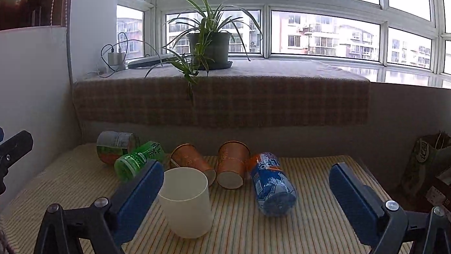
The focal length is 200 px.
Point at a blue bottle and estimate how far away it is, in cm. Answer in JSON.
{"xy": [272, 187], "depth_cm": 29.9}
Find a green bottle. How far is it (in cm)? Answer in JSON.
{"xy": [140, 159], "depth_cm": 36.6}
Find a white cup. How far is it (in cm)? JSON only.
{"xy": [186, 201], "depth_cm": 22.2}
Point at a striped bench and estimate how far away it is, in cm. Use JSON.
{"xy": [275, 250], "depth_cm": 23.4}
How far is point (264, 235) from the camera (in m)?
0.264
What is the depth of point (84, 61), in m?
0.554
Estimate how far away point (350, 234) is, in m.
0.242
